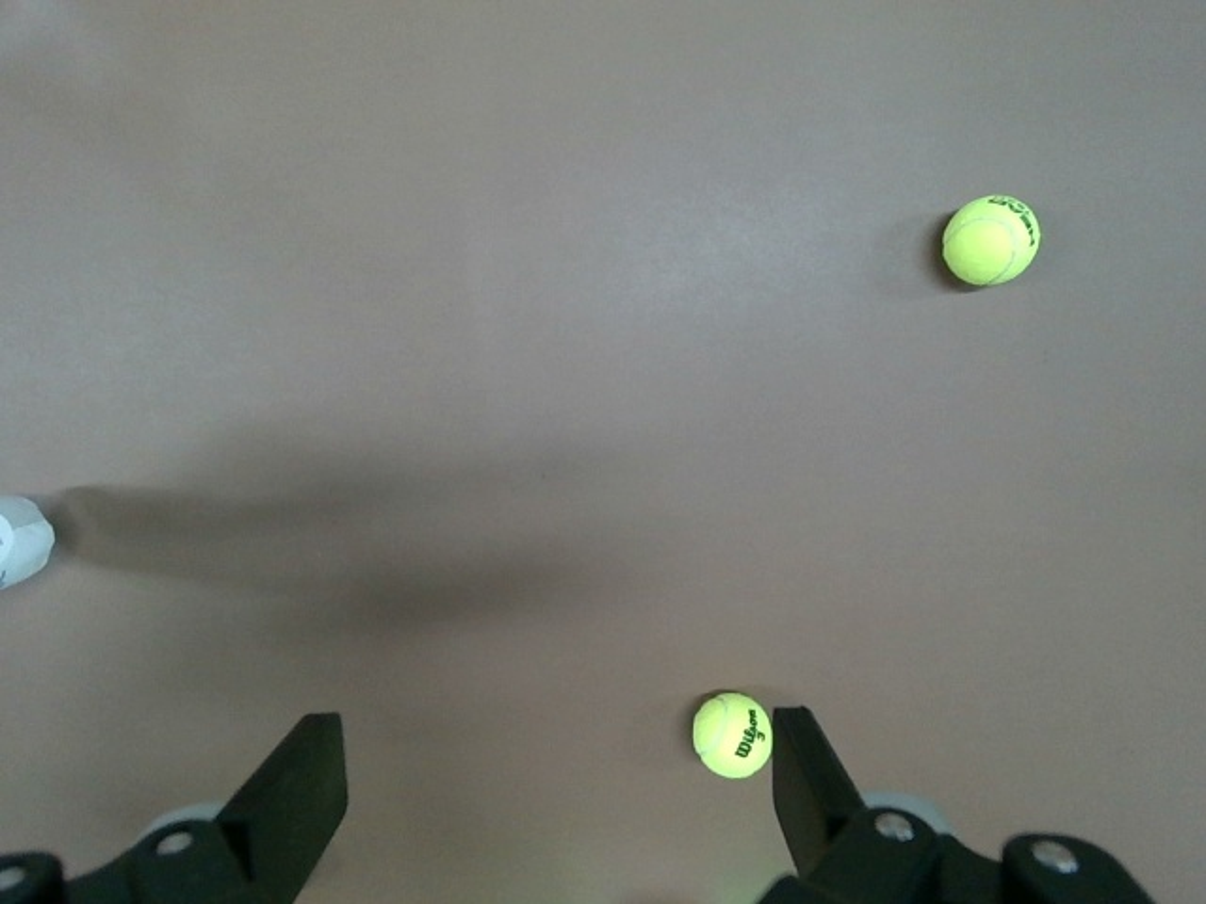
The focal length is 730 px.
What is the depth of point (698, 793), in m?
0.674
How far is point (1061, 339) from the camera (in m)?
0.603
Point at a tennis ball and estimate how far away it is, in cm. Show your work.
Pixel: (733, 733)
Edges: (732, 692), (732, 778)
Span in the image = 778 − 692 = 86 px
True span ≈ 6.9 cm
Depth = focal length × true span ÷ span in the image = 730 × 6.9 ÷ 86 = 58.6 cm
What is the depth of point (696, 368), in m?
0.613
